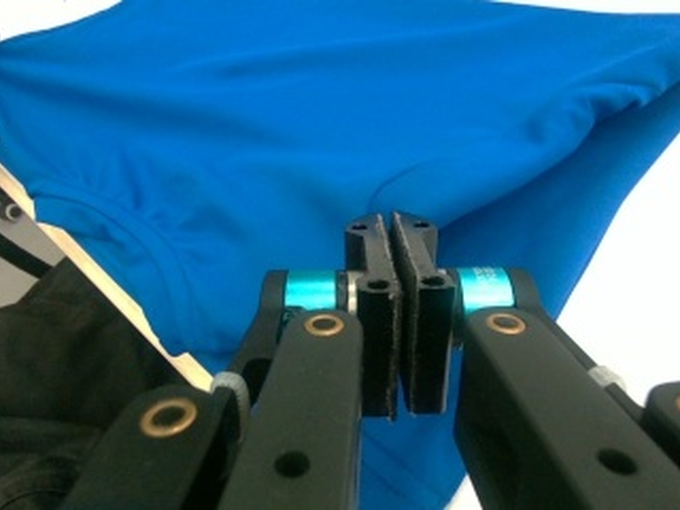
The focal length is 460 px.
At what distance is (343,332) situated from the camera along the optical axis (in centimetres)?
7.1

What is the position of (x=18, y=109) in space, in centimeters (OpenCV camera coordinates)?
(-18.7, -8.5, 26.6)

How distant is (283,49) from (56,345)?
318 mm

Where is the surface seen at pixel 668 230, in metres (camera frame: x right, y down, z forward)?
(0.140, -0.010, 0.196)

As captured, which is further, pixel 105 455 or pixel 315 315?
pixel 315 315

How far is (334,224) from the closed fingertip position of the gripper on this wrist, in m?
0.073

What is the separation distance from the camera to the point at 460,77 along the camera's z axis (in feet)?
0.714

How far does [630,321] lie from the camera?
0.185m

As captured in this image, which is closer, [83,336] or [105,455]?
[105,455]

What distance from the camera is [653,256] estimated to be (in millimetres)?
194

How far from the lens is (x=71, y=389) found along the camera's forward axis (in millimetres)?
376

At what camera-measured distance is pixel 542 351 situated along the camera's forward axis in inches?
2.59

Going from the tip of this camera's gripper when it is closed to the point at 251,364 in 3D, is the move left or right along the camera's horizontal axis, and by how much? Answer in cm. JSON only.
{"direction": "left", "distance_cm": 2.2}

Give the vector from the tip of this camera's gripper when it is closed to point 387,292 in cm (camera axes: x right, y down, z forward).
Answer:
(0.0, 0.0, -3.1)

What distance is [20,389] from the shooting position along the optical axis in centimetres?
36.9

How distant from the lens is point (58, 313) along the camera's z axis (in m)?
0.415

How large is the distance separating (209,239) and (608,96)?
0.585 feet

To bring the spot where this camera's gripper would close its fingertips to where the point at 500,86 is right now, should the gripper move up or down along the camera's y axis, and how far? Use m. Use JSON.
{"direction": "up", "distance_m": 0.084}

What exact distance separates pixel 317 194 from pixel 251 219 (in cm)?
3.0

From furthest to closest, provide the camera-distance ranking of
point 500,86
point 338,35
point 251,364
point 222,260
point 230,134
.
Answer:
1. point 338,35
2. point 230,134
3. point 500,86
4. point 222,260
5. point 251,364

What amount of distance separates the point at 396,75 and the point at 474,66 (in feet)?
0.123

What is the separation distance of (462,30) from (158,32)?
0.618 ft

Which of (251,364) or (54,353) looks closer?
(251,364)

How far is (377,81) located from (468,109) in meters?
0.047

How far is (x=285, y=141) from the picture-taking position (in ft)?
0.716

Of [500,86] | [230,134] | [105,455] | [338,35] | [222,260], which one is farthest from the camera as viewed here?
[338,35]

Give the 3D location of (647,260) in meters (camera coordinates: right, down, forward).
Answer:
(0.130, 0.002, 0.194)
